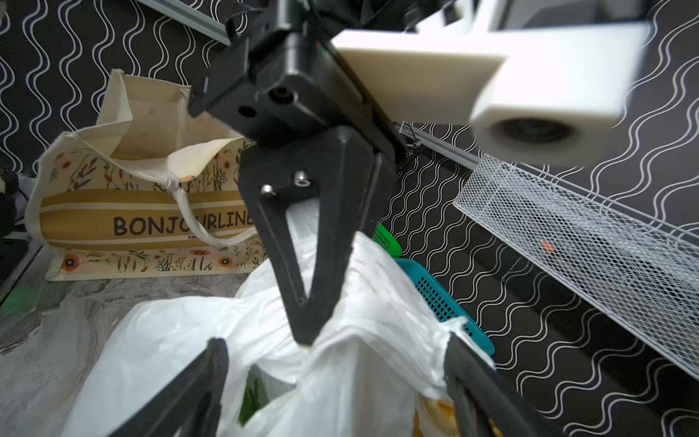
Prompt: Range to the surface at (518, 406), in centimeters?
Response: Roughly 6.1 centimeters.

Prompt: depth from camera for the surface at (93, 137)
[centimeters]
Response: I'd say 25.2 centimeters.

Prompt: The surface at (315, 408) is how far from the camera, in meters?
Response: Depth: 0.085 meters.

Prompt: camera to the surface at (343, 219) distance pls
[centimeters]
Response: Roughly 9.3 centimeters from the viewpoint.

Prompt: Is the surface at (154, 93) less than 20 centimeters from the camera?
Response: no

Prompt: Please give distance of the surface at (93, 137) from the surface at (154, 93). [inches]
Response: Roughly 5.0 inches.

